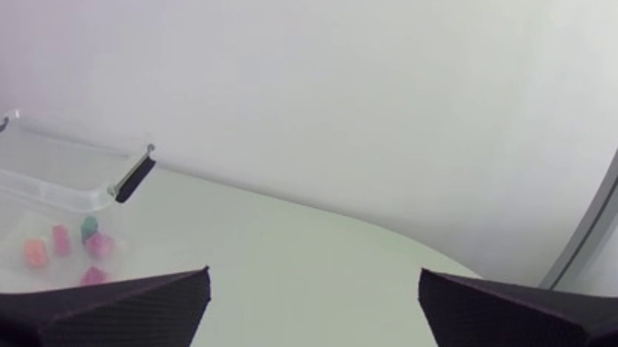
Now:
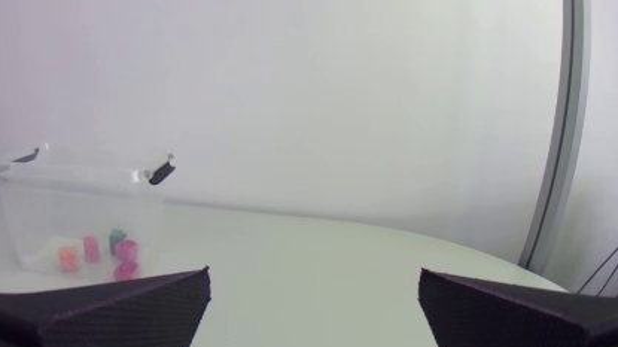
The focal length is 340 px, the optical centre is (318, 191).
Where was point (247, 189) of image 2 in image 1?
[250, 165]
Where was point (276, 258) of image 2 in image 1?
[267, 269]
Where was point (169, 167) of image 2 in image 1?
[148, 163]
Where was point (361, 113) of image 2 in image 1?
[395, 102]
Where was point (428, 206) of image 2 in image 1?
[447, 215]
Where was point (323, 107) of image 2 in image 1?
[352, 88]
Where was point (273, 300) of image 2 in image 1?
[254, 334]
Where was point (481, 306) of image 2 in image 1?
on the gripper
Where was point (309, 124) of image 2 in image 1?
[331, 104]
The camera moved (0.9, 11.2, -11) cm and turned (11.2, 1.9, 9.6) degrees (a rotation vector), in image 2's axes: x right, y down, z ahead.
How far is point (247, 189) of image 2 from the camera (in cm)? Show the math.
Match in image 1: (250, 165)
Lens distortion: small
With the camera's turn undone = (250, 165) rotated by (-11.2, -1.9, -9.6) degrees = (240, 244)
Disparity in y = 244 − 189 = 55 px
Pixels from centre = 244 − 191 = 53 px
Depth = (focal length × move down − pixels from centre × move ahead) / disparity = (340 × 11.2 − 53 × (-11)) / 55 = (3808 − (-583)) / 55 = 4391 / 55 = 79.8 cm
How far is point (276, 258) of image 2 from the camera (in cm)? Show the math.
Match in image 1: (267, 269)
Lens distortion: small
With the camera's turn undone = (267, 269) rotated by (-11.2, -1.9, -9.6) degrees = (272, 353)
Disparity in y = 353 − 258 = 95 px
Pixels from centre = 353 − 191 = 162 px
Depth = (focal length × move down − pixels from centre × move ahead) / disparity = (340 × 11.2 − 162 × (-11)) / 95 = (3808 − (-1782)) / 95 = 5590 / 95 = 58.8 cm
